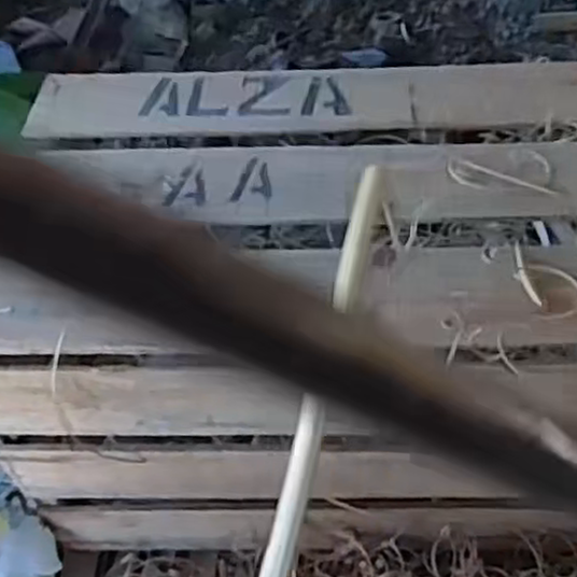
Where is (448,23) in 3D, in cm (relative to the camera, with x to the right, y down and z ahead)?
(30.6, -50.8, 142.4)

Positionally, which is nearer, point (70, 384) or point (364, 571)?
point (70, 384)

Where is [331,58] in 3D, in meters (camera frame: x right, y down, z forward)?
(0.081, -0.435, 1.423)

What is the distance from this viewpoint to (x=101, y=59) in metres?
1.463

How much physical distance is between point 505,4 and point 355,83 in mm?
840

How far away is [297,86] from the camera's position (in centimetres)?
73.9

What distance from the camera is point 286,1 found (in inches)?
59.70

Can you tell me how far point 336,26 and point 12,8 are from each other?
68.5cm

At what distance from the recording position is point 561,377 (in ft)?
1.760

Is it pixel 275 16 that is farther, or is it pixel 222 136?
pixel 275 16

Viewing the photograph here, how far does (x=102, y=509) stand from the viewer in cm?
78.2

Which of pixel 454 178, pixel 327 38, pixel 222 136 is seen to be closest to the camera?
pixel 454 178

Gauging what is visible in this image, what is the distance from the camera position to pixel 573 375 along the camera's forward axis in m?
0.536

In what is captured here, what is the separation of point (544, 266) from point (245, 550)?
42.2 cm

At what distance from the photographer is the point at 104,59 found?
1465 millimetres

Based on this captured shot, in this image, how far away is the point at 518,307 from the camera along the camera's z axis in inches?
21.62

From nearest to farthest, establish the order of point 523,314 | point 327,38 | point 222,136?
point 523,314, point 222,136, point 327,38

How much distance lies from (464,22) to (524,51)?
0.447 ft

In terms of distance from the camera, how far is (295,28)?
1477 millimetres

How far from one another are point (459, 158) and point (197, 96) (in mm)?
268

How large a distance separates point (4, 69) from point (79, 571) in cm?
78.6

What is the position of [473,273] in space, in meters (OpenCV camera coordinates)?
(0.137, -0.012, 0.564)

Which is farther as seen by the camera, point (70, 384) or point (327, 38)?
point (327, 38)
